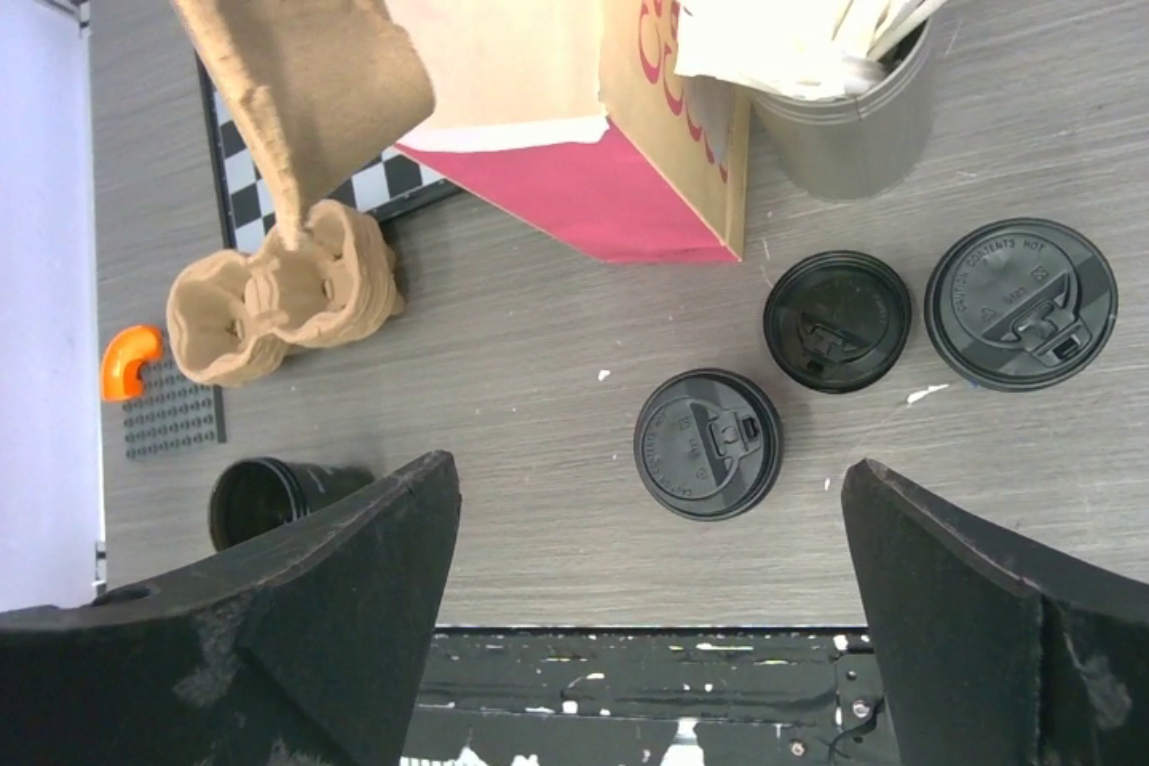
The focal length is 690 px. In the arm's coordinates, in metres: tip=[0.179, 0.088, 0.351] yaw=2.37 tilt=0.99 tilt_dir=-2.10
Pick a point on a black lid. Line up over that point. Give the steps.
Black lid: at (707, 430)
Going straight down, the gripper lands at: (829, 453)
Error right in the picture ≈ -0.057 m
Error up in the picture ≈ 0.014 m
Picture right, in the arm's axes = (cos(yaw), sin(yaw)) = (cos(2.37), sin(2.37)) = (-0.717, 0.697)
Picture up, in the arm's axes = (-sin(yaw), cos(yaw)) = (-0.697, -0.717)
Move = error right × picture right + error up × picture up = -0.057 × (-0.717, 0.697) + 0.014 × (-0.697, -0.717) = (0.031, -0.050) m
New position = tip + move = (0.179, 0.088) + (0.031, -0.050) = (0.210, 0.038) m
Length of the move = √(0.031² + (-0.050)²) = 0.059 m
Lined up already (within 0.02 m)? 0.059 ≥ 0.02, so no
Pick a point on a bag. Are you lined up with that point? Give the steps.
Bag: at (635, 174)
Going straight down, the gripper lands at: (829, 453)
Error right in the picture ≈ -0.065 m
Error up in the picture ≈ 0.132 m
Picture right, in the arm's axes = (cos(yaw), sin(yaw)) = (cos(2.37), sin(2.37)) = (-0.717, 0.697)
Picture up, in the arm's axes = (-sin(yaw), cos(yaw)) = (-0.697, -0.717)
Move = error right × picture right + error up × picture up = -0.065 × (-0.717, 0.697) + 0.132 × (-0.697, -0.717) = (-0.045, -0.140) m
New position = tip + move = (0.179, 0.088) + (-0.045, -0.140) = (0.134, -0.052) m
Length of the move = √((-0.045)² + (-0.140)²) = 0.147 m
Lined up (within 0.02 m)? 0.147 ≥ 0.02, so no
